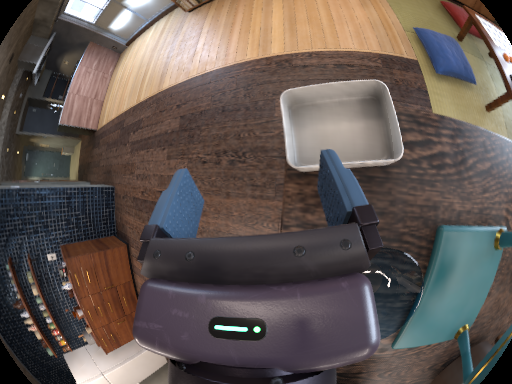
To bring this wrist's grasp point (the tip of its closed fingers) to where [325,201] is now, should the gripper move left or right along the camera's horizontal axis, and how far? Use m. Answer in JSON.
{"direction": "right", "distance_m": 0.047}

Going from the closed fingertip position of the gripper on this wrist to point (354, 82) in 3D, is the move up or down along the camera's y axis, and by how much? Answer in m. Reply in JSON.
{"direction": "up", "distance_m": 0.098}

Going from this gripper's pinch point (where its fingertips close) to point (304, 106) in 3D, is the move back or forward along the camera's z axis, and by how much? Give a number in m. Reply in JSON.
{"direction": "forward", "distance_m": 0.056}

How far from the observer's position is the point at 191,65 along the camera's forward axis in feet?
4.068

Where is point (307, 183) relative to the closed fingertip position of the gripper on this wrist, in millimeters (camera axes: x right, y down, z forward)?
(58, 1, 61)

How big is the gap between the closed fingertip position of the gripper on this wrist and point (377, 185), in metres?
0.135

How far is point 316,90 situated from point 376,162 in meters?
0.095

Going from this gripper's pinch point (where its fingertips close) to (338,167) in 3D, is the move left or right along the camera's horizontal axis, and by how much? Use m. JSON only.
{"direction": "right", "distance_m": 0.049}

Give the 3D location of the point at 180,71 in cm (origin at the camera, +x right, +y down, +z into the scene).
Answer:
(-70.7, -112.8, 129.5)

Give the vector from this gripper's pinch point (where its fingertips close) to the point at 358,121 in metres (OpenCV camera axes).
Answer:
(0.114, -0.068, 0.033)

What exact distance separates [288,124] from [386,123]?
111 mm

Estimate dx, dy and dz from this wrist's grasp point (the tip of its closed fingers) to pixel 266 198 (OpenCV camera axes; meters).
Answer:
(0.060, 0.047, 0.865)

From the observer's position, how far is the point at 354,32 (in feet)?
2.344

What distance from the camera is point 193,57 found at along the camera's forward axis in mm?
1237

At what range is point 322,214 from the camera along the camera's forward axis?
7.30 inches

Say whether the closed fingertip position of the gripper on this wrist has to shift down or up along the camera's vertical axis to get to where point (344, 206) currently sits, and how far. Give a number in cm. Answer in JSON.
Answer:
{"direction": "down", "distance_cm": 1.7}

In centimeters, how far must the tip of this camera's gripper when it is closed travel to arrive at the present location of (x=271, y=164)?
86.5

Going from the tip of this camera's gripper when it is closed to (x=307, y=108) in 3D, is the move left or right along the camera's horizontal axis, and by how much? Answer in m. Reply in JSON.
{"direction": "right", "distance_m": 0.061}

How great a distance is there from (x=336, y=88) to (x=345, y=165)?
0.273 feet

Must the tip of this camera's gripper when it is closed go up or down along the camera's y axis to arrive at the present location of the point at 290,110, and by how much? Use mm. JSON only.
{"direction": "up", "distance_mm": 86}
